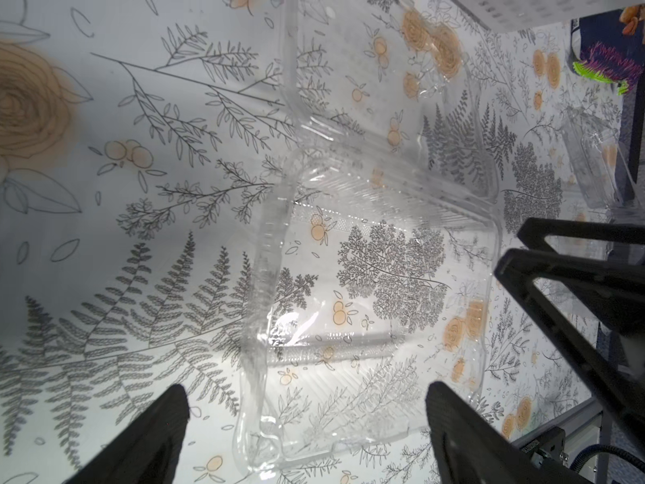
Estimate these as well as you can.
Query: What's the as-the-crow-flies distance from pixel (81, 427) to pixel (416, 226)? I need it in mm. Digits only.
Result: 240
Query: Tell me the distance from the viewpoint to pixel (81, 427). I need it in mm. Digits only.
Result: 117
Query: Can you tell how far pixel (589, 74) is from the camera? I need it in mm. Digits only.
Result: 383
